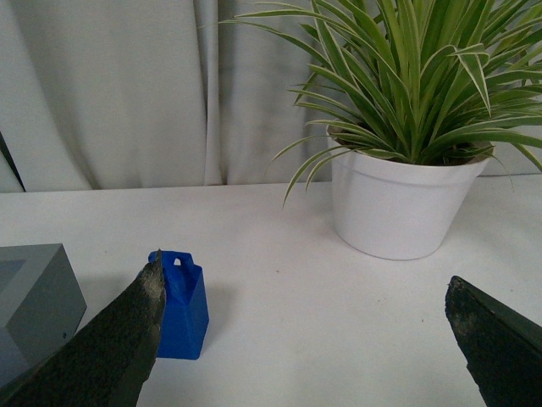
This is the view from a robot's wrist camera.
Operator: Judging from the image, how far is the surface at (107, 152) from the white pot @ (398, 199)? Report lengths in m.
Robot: ~0.445 metres.
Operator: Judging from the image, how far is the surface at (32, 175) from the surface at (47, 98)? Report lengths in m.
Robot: ~0.143 metres.
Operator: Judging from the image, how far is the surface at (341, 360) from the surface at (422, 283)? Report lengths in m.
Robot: ~0.143 metres.
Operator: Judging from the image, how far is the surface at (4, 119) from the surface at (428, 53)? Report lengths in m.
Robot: ~0.550 metres.
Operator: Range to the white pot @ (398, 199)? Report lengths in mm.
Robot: ~347 millimetres.
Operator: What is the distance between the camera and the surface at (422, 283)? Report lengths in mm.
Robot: ~373 millimetres.
